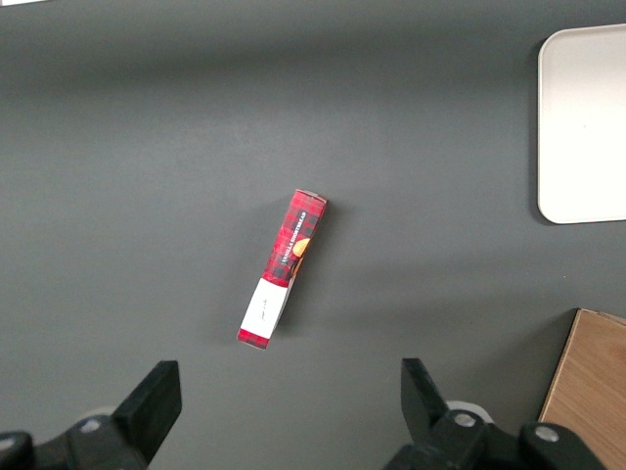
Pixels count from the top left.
From this vantage point, how far off is the spot at (544, 28)? Answer: That's 51.3 centimeters.
The spot at (594, 385) and the spot at (165, 453): which is further from the camera? Answer: The spot at (165, 453) is further.
At what distance from the camera does the spot at (381, 207) appear? Answer: That's 54.8 centimeters.
distance from camera to the spot at (187, 234)? Answer: Estimated at 56.0 centimeters.
What's the camera's distance to the spot at (224, 417)? Answer: Around 59.6 centimeters.
